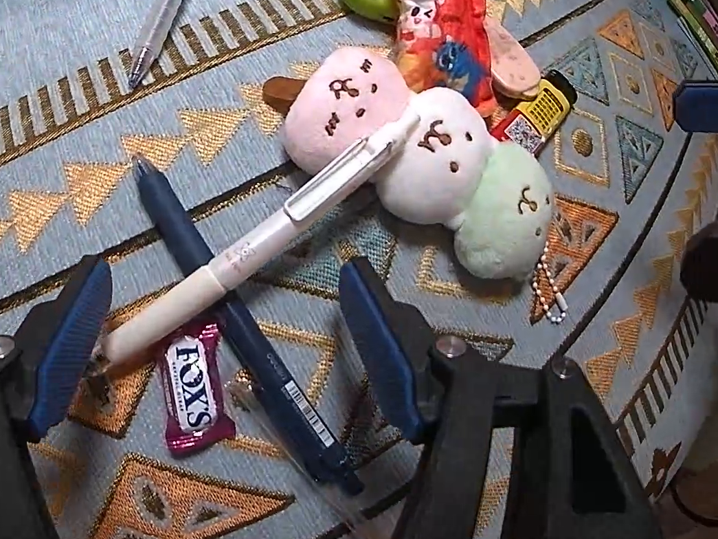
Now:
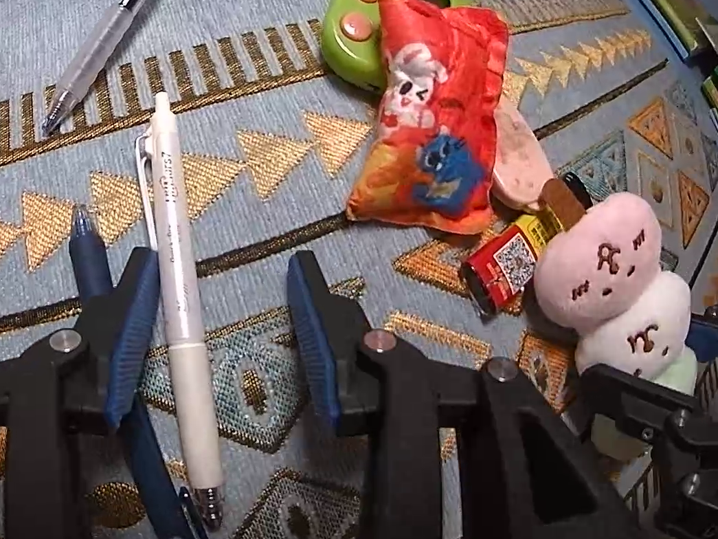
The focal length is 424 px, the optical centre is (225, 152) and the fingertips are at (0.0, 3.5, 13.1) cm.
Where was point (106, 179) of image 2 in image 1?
[193, 113]
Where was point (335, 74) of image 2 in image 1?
[354, 13]
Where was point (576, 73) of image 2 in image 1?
out of view
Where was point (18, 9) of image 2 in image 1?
out of view
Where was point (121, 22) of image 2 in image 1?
out of view
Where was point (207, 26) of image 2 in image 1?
out of view
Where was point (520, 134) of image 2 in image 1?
[507, 42]
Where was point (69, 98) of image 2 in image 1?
[148, 55]
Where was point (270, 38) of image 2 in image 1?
out of view
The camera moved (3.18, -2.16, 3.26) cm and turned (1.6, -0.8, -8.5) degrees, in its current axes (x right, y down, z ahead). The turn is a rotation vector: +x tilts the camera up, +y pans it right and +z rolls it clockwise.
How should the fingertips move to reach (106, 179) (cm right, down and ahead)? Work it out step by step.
In image 1: (193, 113)
Lens distortion: small
Corrected for the turn = (193, 113) rotated by (-1.6, 0.8, 8.5) degrees = (204, 121)
Shift in x = 204 - 106 = 98 px
Pixels from centre = 204 - 225 = -21 px
Depth = (focal length · move right - pixels from centre · move ahead) / shift = (424 · 3.18 - (-21) · 3.26) / 98 = (1348.32 - (-68.46)) / 98 = 1416.78 / 98 = 14.5 cm
Right of the camera ≈ -4.2 cm
Down from the camera ≈ 1.0 cm
Offset = (right, down, depth) - fingertips = (-4.2, 1.0, 14.5) - (0.0, 3.5, 13.1) = (-4.2, -2.5, 1.4) cm
Between the fingers? no
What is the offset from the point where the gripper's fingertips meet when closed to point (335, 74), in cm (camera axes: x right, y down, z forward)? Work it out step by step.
In image 1: (354, 13)
Lens distortion: too large to triangulate
Depth by eye ≈ 16.5 cm
Right of the camera ≈ 4.5 cm
Down from the camera ≈ -3.1 cm
Offset = (right, down, depth) - fingertips = (4.5, -3.1, 16.5) - (0.0, 3.5, 13.1) = (4.5, -6.6, 3.4) cm
Between the fingers? no
